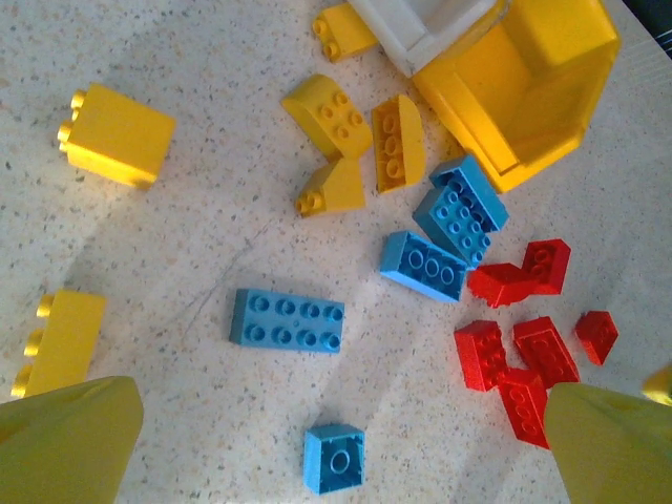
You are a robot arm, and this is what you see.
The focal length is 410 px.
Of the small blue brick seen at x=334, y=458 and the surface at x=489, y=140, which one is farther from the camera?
surface at x=489, y=140
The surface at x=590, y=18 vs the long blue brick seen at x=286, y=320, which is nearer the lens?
long blue brick seen at x=286, y=320
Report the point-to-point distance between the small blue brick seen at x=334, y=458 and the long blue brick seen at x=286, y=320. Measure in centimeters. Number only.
8.8
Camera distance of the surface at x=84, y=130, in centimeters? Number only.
17.7
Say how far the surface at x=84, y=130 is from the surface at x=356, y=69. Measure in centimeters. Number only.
19.3
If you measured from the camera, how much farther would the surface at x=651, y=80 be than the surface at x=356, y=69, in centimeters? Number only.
27.9
